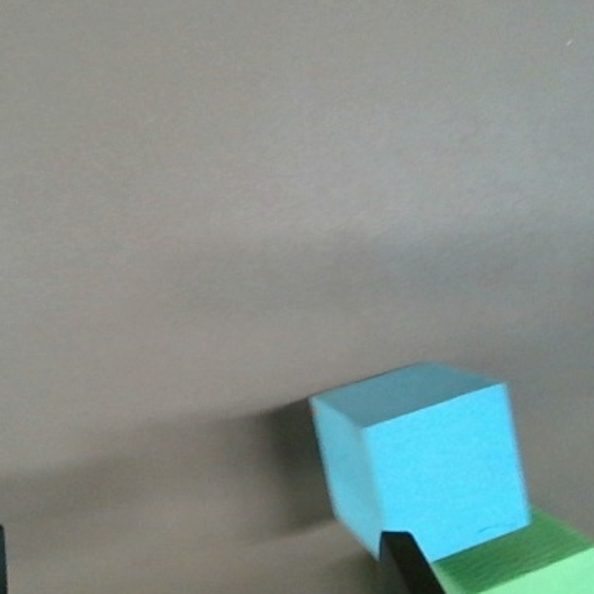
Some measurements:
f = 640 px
Find the true width of the blue matte foam cube seen at (418, 445).
A) 15.5 cm B) 30.0 cm C) 4.2 cm D) 8.0 cm
D)
From this vantage point, how far off is the green block?
A) 13.8 cm B) 45.3 cm C) 7.6 cm D) 25.0 cm
D)
Camera-to-blue matte foam cube seen at (418, 445) range?
A) 9.0 cm B) 14.3 cm C) 5.6 cm D) 22.9 cm
D)
